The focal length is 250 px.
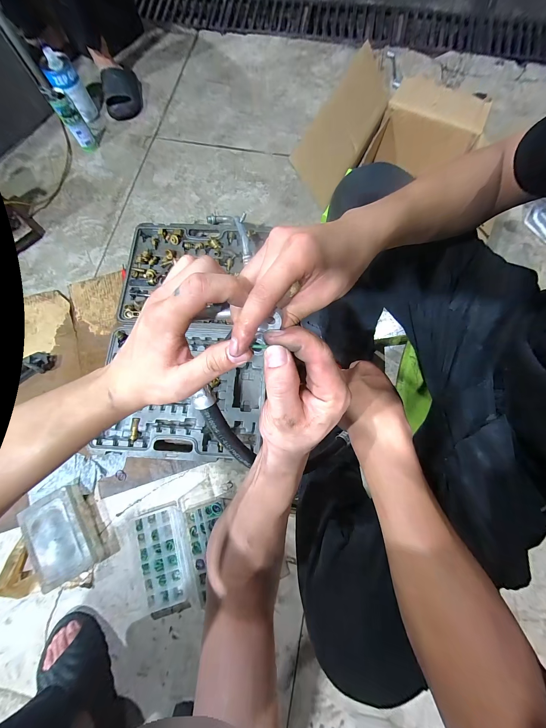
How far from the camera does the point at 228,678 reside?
26.1 centimetres

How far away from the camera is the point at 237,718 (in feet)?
0.78

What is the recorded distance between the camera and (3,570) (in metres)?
0.59

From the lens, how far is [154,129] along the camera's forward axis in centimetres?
100.5

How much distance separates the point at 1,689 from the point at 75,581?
0.827 feet

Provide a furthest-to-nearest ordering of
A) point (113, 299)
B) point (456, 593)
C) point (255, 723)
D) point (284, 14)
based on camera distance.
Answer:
point (284, 14) > point (113, 299) > point (255, 723) > point (456, 593)

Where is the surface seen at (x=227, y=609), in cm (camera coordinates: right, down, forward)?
(-5.3, 28.6, 29.0)

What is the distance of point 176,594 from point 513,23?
7.914 ft

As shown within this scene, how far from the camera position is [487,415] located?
11.79 inches

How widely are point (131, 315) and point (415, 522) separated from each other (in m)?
0.80

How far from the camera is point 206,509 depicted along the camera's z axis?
630 mm

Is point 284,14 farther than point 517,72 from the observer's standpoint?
Yes

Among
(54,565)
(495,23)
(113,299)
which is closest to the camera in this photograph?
(54,565)

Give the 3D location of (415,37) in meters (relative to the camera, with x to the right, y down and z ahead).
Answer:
(0.623, -1.426, 1.086)

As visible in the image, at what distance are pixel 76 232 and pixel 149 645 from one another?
4.012 ft

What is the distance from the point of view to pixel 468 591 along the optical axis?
16.7cm

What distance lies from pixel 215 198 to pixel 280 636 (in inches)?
50.72

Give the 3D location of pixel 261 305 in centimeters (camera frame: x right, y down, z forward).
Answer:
(-0.7, -3.7, 15.6)

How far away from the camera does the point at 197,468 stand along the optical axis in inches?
25.99

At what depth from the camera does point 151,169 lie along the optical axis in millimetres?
932

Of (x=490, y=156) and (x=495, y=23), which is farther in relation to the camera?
(x=495, y=23)

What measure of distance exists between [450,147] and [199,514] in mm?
1312

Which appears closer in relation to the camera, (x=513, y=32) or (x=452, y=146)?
(x=452, y=146)
